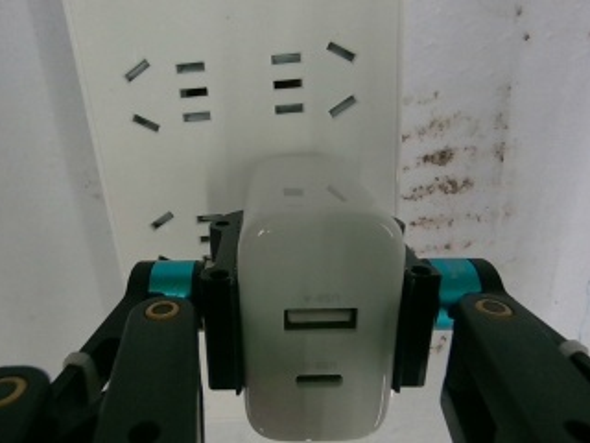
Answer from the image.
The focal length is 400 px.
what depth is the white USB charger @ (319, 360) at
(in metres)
~0.080 metres
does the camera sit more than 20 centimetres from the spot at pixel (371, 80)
nope
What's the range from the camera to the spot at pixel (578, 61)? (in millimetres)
~136 millimetres
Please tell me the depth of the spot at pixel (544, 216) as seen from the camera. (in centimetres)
~15.3 centimetres
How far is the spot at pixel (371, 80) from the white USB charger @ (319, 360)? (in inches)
~2.8 inches
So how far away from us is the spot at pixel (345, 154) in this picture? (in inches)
~4.4 inches
